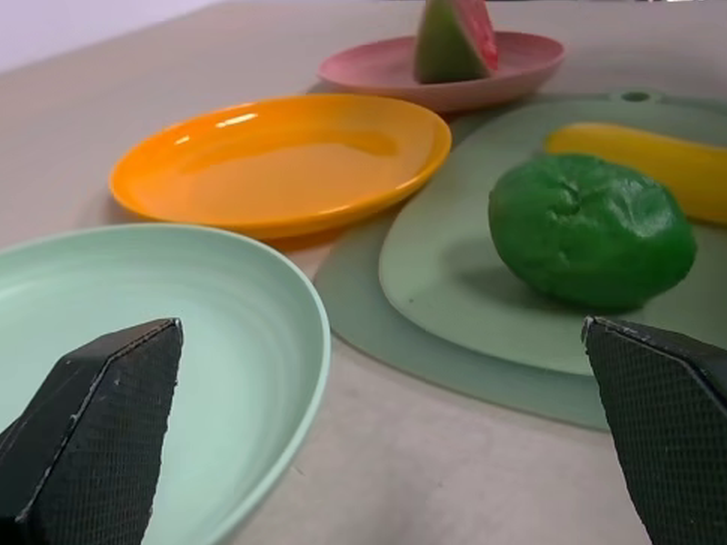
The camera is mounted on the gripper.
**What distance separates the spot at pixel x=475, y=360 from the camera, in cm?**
Estimated at 20.1 cm.

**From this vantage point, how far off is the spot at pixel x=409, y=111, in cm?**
I'd estimate 36.9 cm.

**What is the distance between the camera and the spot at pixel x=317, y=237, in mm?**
278 mm from the camera.

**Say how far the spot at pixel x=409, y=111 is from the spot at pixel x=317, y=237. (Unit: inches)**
Just about 5.3 in.

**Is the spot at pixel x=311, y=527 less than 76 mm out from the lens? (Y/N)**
N

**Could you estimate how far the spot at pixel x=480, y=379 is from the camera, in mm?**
Its depth is about 194 mm.

